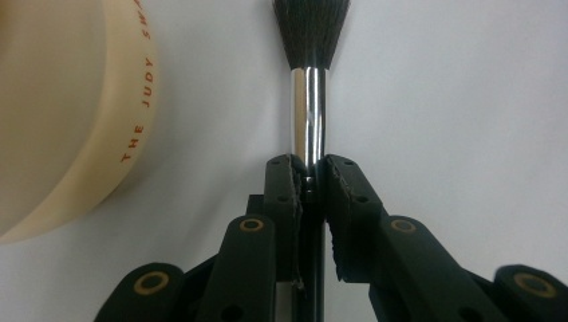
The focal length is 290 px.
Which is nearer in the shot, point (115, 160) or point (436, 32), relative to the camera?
point (115, 160)

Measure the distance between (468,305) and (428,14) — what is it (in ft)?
0.356

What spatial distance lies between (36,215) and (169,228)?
0.041 m

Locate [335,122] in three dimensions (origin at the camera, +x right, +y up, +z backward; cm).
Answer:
(2.0, 1.5, -11.3)

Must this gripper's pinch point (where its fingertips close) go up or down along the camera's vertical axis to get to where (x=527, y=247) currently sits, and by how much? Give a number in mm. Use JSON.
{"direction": "down", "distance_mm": 29}

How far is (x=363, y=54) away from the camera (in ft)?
0.369

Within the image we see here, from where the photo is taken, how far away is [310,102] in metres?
0.088

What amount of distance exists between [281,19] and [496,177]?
0.106 meters

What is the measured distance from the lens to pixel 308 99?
8.8cm

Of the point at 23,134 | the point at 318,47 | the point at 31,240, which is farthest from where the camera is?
the point at 31,240

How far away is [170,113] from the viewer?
0.356ft

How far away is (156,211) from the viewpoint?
4.34 inches

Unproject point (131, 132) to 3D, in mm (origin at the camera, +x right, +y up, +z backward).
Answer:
(-46, 9, -87)

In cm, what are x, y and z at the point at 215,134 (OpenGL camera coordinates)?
(-2.6, 1.0, -11.0)

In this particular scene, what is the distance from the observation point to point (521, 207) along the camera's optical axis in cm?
12.0

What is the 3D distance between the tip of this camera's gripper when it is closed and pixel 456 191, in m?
0.061

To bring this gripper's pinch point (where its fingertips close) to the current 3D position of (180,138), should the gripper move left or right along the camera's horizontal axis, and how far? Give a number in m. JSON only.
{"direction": "left", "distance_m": 0.049}

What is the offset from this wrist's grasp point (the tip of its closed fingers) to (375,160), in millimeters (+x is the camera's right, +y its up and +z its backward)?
(27, 8, -2)

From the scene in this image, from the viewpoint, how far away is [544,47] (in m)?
0.117

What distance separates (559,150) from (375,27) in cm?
9.2

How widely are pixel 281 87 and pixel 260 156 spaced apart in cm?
2.7

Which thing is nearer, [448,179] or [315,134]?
[315,134]

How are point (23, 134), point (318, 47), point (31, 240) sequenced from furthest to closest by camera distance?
point (31, 240) → point (318, 47) → point (23, 134)

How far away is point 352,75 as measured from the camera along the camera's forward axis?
4.43 inches

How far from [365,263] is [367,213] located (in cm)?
1.4

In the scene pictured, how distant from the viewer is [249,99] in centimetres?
11.0
